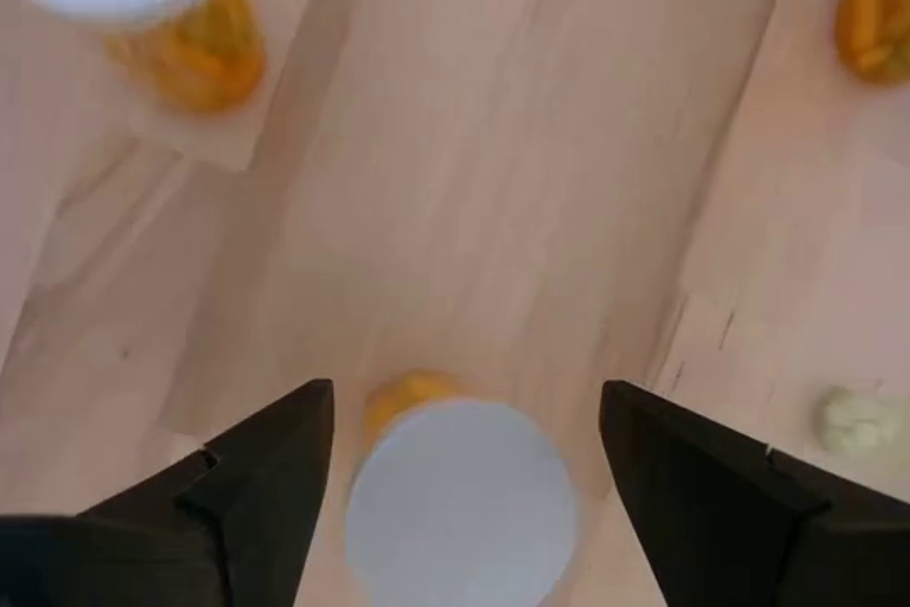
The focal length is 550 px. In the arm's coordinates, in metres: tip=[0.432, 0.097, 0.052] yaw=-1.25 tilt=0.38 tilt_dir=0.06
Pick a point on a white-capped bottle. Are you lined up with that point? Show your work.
White-capped bottle: at (460, 486)
Spot straight below the gripper: (477, 400)
Error right in the image ≈ -0.005 m
Error up in the image ≈ -0.013 m
Image right, in the arm's axes = (cos(yaw), sin(yaw)) = (cos(-1.25), sin(-1.25)) = (0.315, -0.949)
Image up, in the arm's axes = (-sin(yaw), cos(yaw)) = (0.949, 0.315)
Move = error right · image right + error up · image up = -0.005 · (0.315, -0.949) + (-0.013) · (0.949, 0.315) = (-0.014, 0.001) m
Target = tip + move = (0.432, 0.097) + (-0.014, 0.001) = (0.418, 0.098) m
Distance to move = √((-0.014)² + 0.001²) = 0.014 m
Lined up (within 0.02 m)? 0.014 < 0.02, so yes
